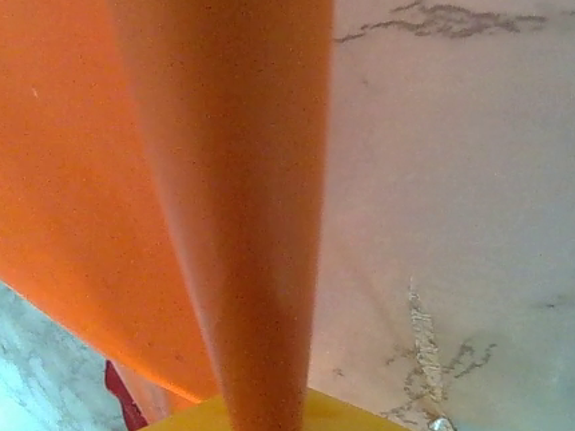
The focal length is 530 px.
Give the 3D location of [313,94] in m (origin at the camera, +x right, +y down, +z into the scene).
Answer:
(0.004, -0.020, 0.085)

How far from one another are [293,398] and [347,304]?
2.2 cm

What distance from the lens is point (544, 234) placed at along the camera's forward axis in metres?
0.070

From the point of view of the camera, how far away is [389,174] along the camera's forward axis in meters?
0.082

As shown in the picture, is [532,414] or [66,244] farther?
[66,244]

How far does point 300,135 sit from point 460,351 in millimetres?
44

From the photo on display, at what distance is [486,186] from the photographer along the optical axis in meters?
0.073

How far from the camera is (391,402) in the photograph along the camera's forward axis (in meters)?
0.102

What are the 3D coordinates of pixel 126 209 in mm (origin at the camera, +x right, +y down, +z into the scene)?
(-38, -1, 123)

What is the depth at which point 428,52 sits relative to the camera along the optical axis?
71mm

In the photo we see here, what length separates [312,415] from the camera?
0.260 ft

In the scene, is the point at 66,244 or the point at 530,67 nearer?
the point at 530,67

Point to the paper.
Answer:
(236, 217)

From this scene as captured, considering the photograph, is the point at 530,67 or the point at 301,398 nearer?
the point at 530,67

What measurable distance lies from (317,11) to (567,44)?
35mm

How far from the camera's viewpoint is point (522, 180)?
6.9 centimetres

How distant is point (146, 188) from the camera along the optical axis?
0.384 ft
